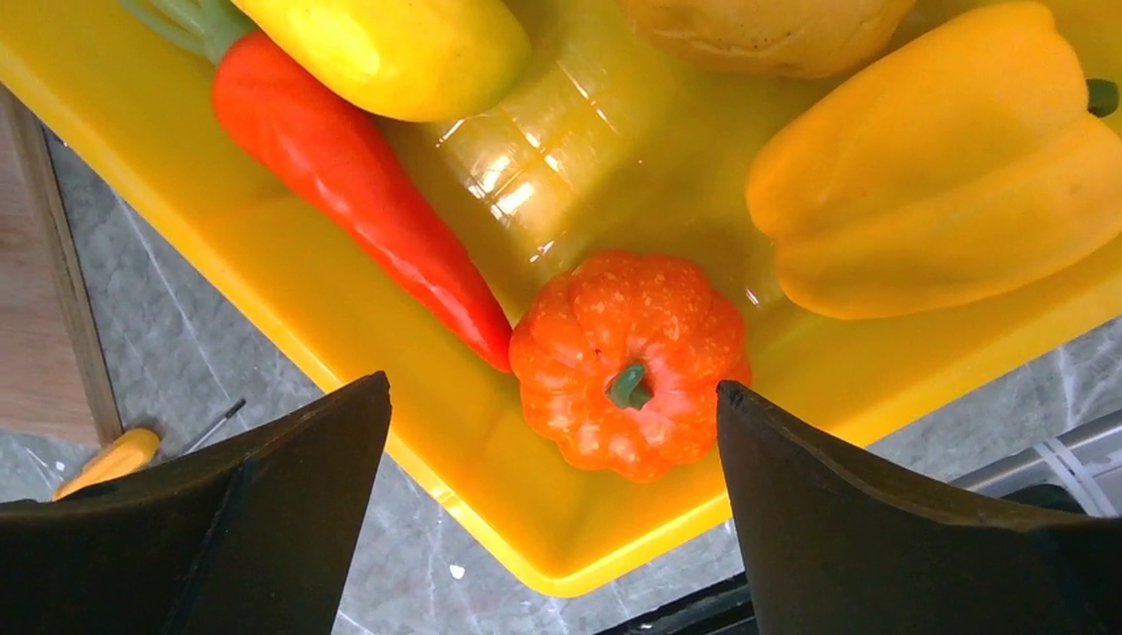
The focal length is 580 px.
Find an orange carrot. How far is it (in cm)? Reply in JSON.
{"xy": [351, 172], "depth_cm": 19.2}
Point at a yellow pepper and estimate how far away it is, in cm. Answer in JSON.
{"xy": [940, 159], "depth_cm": 13.2}
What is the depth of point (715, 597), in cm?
28.4
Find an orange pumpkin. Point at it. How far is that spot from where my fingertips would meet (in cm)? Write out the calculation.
Where the fingertips would meet: pixel (549, 387), depth ~ 14.9 cm
Orange pumpkin: pixel (629, 360), depth ~ 17.9 cm
Ahead = object depth - fingertip depth = 17.9 - 14.9 = 3.0 cm
Right of the fingertips ~ 2.4 cm
Down from the fingertips ~ -0.4 cm
Straight-line distance = sqrt(ahead**2 + right**2 + down**2) = sqrt(3.0**2 + 2.4**2 + (-0.4)**2) = 3.9 cm
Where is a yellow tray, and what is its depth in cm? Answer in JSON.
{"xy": [331, 304], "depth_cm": 20.2}
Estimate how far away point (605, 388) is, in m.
0.185
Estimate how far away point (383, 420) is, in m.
0.144
